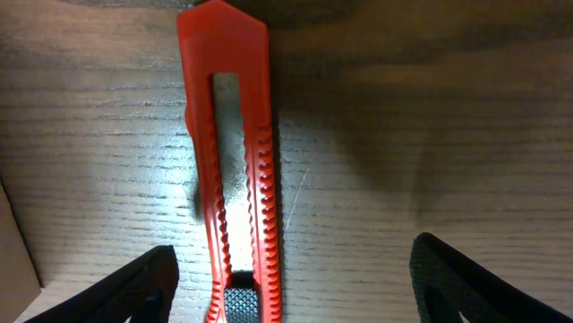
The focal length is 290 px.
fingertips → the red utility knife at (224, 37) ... 7 cm
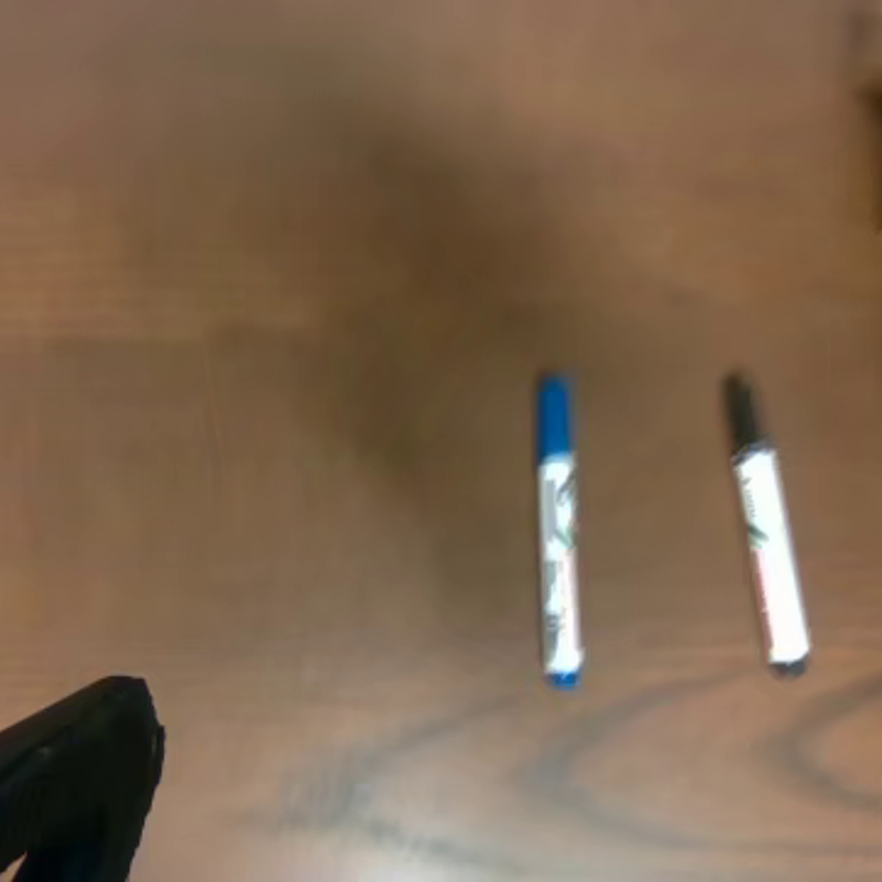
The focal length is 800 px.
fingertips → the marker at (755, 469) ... 30 cm
